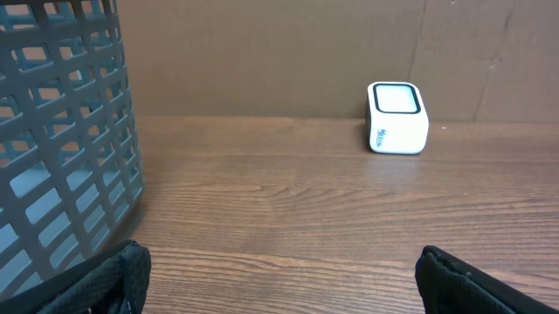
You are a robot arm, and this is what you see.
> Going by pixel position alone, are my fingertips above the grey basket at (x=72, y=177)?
no
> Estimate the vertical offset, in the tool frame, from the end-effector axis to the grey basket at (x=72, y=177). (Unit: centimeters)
4.5 down
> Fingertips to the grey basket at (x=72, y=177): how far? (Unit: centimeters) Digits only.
22.1
